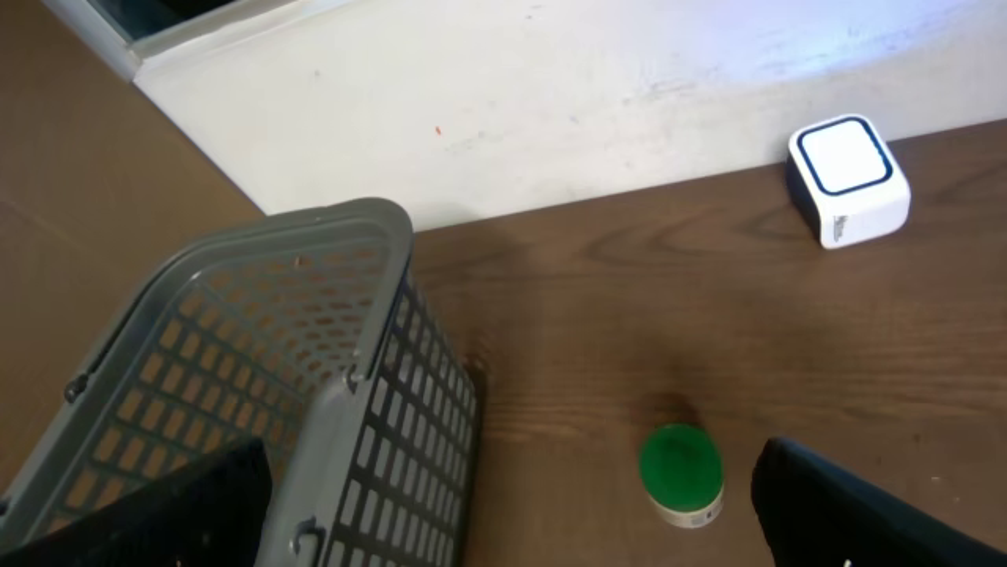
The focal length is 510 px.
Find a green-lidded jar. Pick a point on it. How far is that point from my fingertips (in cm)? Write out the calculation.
Where the fingertips would meet: pixel (502, 465), depth ≈ 9.5 cm
Green-lidded jar: pixel (680, 457), depth ≈ 41.6 cm
Forward = object depth - fingertip depth = 41.6 - 9.5 = 32.1 cm
Right of the fingertips ≈ 14.2 cm
Down from the fingertips ≈ 10.8 cm
Total distance = √(forward² + right² + down²) = √(32.1² + 14.2² + 10.8²) = 36.7 cm
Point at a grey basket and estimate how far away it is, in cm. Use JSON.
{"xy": [274, 344], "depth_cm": 57.9}
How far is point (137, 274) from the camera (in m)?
0.615
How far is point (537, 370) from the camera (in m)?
0.602
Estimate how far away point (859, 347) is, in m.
0.495
